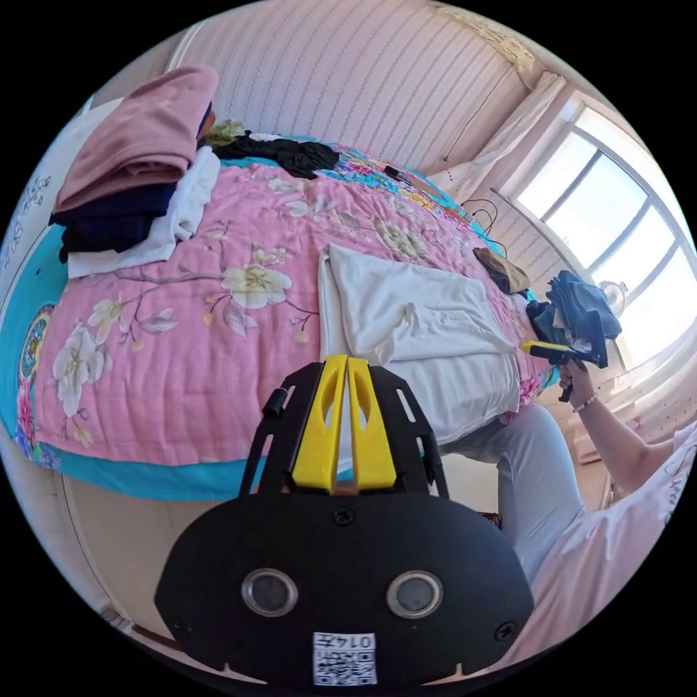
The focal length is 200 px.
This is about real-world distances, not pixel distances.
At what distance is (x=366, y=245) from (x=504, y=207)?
217.7 centimetres

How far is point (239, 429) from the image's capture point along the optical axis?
21.0cm

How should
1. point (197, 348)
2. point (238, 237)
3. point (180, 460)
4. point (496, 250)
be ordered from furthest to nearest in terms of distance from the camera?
point (496, 250)
point (238, 237)
point (197, 348)
point (180, 460)

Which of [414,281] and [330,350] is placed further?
[414,281]

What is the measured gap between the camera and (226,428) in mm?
204

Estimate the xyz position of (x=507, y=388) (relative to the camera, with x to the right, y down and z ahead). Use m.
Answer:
(0.401, 0.081, 0.428)

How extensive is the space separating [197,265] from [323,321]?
23.3cm

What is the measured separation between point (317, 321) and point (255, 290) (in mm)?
107

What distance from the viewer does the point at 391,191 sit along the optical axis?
0.81 meters

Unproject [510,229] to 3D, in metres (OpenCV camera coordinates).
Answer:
(1.569, -1.244, 1.410)

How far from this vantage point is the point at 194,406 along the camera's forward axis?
19.6cm

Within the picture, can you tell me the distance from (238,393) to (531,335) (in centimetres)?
95.3

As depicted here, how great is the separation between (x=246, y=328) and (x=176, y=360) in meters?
0.10

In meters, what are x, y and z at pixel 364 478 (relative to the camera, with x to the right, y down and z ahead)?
(0.005, 0.040, 0.061)

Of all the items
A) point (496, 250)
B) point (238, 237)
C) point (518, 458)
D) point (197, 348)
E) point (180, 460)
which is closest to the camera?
point (180, 460)

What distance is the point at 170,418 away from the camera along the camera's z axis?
179 millimetres

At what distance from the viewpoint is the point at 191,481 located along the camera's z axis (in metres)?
0.18

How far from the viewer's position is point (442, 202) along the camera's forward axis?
1.15m

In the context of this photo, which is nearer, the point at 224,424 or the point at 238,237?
the point at 224,424

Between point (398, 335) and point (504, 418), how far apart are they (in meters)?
0.45

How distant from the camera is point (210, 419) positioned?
0.20 metres

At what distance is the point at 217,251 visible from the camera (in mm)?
282
